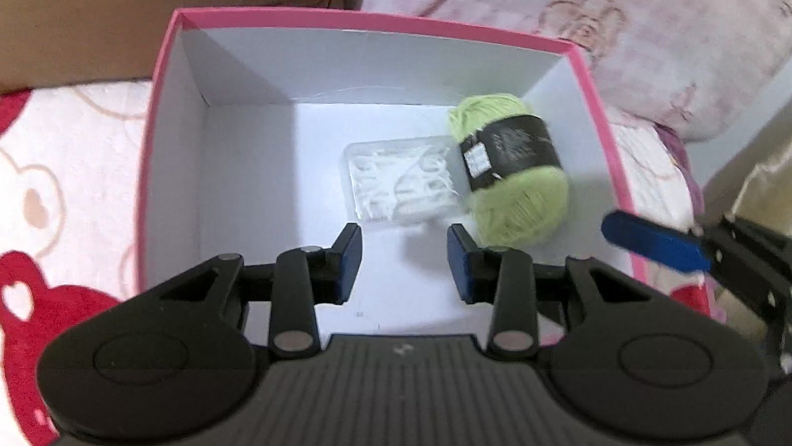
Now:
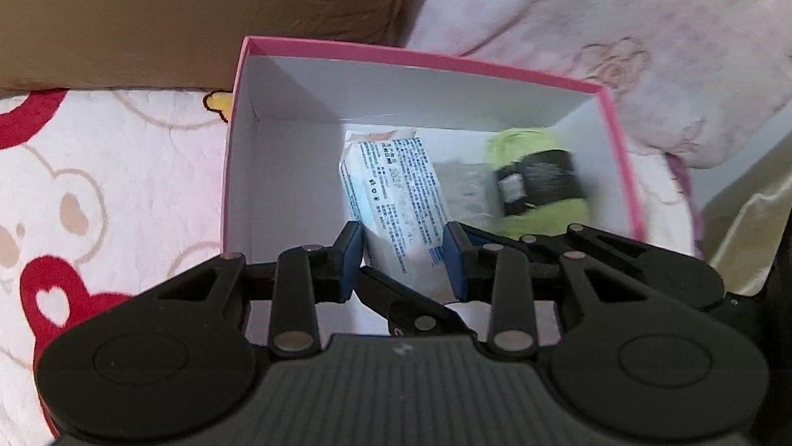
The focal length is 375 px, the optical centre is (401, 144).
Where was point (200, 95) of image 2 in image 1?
[153, 85]
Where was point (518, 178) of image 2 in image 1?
[482, 147]
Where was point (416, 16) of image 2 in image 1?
out of view
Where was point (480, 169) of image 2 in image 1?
[443, 143]
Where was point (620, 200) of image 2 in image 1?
[601, 167]
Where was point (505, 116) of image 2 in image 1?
[467, 85]
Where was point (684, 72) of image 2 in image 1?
[665, 31]
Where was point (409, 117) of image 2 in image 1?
[363, 91]
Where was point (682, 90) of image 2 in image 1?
[666, 51]
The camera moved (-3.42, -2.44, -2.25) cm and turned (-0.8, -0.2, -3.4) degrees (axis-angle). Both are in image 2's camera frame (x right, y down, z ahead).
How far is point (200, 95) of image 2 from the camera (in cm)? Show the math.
In image 1: (153, 85)
Lens distortion: too large to triangulate
Depth ~ 28.7 cm
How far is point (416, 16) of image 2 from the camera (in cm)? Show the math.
In image 1: out of view, so can't triangulate
Depth ~ 30.5 cm
